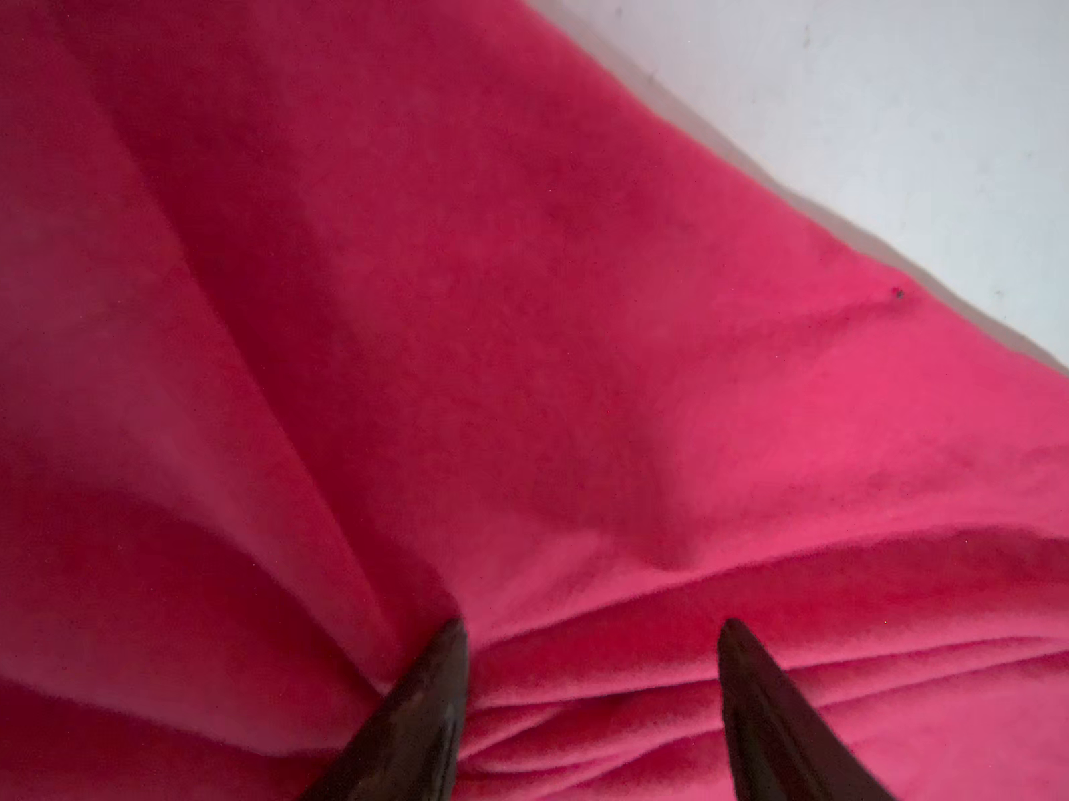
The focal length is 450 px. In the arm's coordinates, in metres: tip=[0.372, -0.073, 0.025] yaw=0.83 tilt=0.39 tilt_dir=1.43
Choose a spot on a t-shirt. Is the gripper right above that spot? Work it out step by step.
T-shirt: at (572, 348)
Going straight down, the gripper lands at: (575, 622)
Error right in the picture: about 0.000 m
Error up in the picture: about 0.059 m
Picture right, in the arm's axes = (cos(yaw), sin(yaw)) = (cos(0.83), sin(0.83)) = (0.675, 0.738)
Picture up, in the arm's axes = (-sin(yaw), cos(yaw)) = (-0.738, 0.675)
Move = error right * picture right + error up * picture up = 0.000 * (0.675, 0.738) + 0.059 * (-0.738, 0.675) = (-0.044, 0.040) m
New position = tip + move = (0.372, -0.073) + (-0.044, 0.040) = (0.328, -0.033) m
Length of the move = sqrt((-0.044)^2 + 0.040^2) = 0.059 m
Lined up (within 0.02 m)? 0.059 >= 0.02, so no
